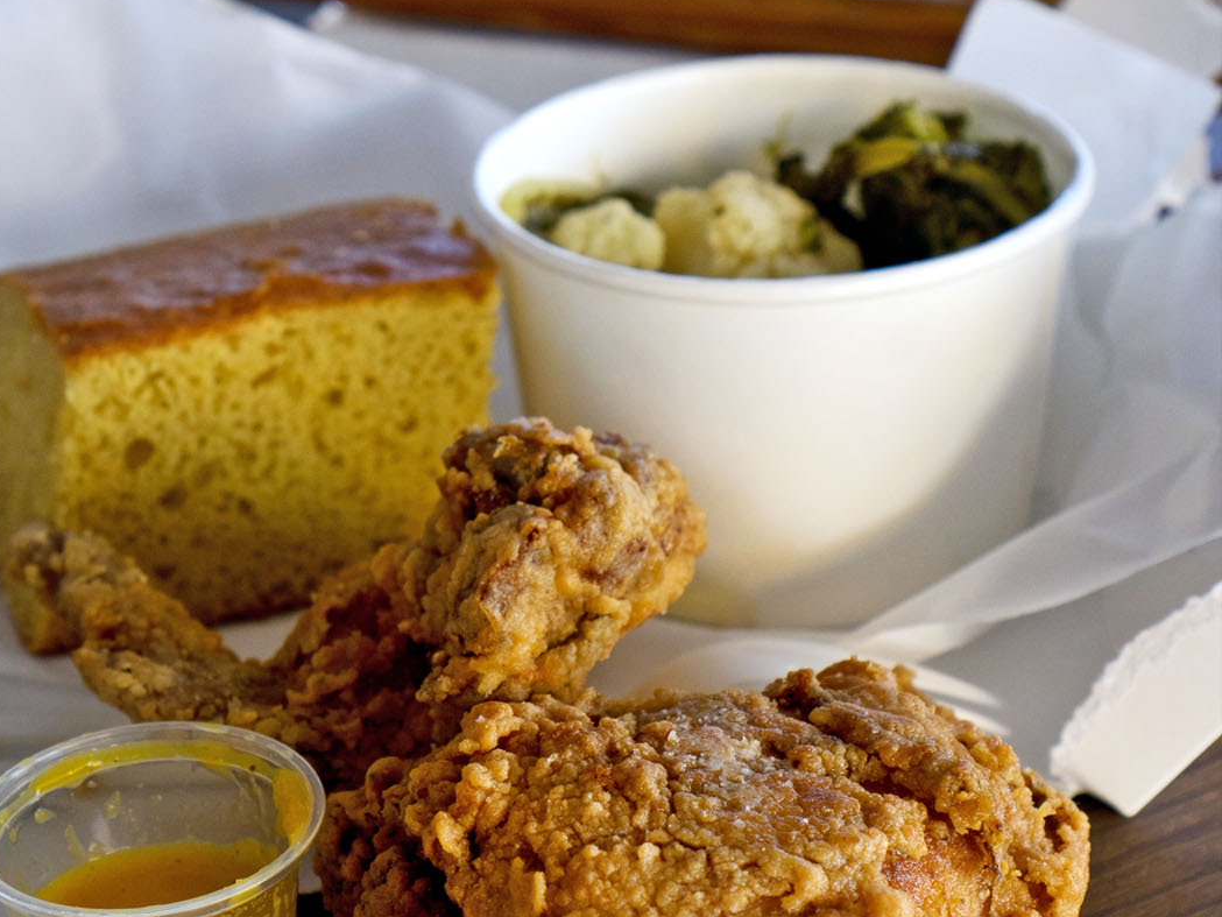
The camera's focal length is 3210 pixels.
From the camera's point of view, is the white paper cup near x=793, y=365 more than 1000 millimeters away? Yes or no?
=> No
Where along the depth axis is the slice of cornbread, counting from the camera?
=> I'd estimate 610 millimeters.
Distance from camera to pixel x=354, y=163 minus distance to pixel x=659, y=368: what is it?
=> Depth difference is 154 millimeters.
